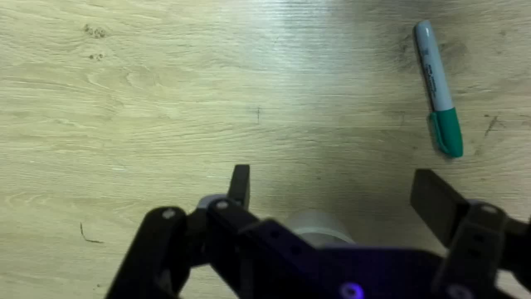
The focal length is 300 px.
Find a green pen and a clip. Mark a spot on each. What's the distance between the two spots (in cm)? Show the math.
Green pen: pixel (439, 89), depth ≈ 28.8 cm
Clip: pixel (437, 132), depth ≈ 30.2 cm
Gap across the image ≈ 4.0 cm
Depth gap = 30.2 - 28.8 = 1.4 cm
Distance = √(gap across the image² + depth gap²) = √(4.0² + 1.4²) = 4.2 cm
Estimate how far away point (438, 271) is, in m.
0.078
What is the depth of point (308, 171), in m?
0.342
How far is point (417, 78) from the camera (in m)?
0.302
